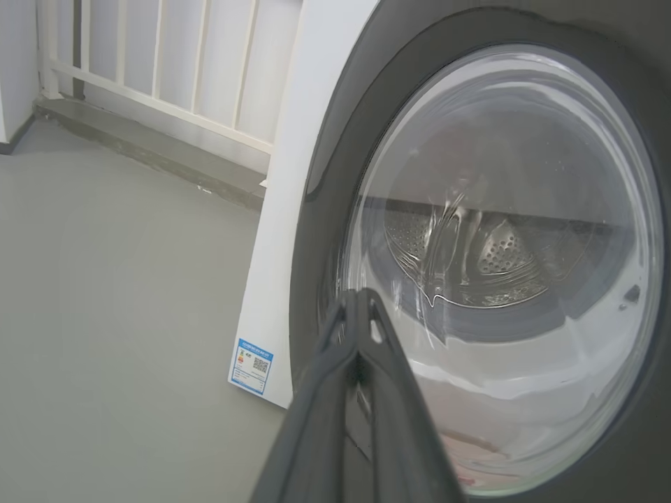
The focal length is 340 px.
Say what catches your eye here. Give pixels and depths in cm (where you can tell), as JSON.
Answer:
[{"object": "white railing", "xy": [197, 71]}, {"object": "blue sticker", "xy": [252, 364], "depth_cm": 61.7}]

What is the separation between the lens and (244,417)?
62.8cm

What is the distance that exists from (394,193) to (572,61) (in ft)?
0.767

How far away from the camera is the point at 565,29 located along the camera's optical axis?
295mm

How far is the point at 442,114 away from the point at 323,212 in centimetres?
18.4

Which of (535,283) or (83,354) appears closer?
(535,283)

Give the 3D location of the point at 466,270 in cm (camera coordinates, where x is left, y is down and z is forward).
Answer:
(-19.1, 2.8, 48.6)

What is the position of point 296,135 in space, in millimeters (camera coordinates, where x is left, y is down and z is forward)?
(48, -147, 431)

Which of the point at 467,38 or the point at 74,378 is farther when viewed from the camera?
the point at 74,378

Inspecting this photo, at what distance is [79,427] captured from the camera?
535 millimetres

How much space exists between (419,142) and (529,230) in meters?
0.190

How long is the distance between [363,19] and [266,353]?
20.03 inches

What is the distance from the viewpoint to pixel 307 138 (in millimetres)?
428

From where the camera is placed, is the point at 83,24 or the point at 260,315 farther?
the point at 83,24

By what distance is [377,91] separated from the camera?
0.372m

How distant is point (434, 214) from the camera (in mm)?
467

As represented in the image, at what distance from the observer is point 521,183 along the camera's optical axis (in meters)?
0.416

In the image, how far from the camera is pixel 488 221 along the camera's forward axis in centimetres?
45.3
